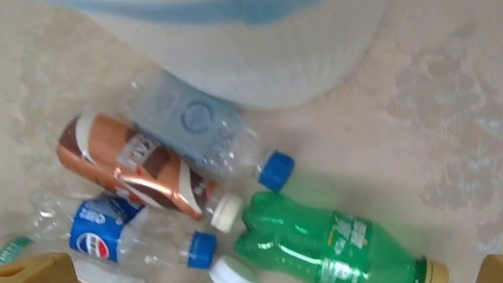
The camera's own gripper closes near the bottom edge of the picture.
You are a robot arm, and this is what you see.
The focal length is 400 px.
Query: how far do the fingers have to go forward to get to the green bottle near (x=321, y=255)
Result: 150 mm
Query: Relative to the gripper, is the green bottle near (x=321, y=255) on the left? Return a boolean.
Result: false
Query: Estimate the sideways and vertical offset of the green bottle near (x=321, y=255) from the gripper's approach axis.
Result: right: 33 mm, then down: 140 mm
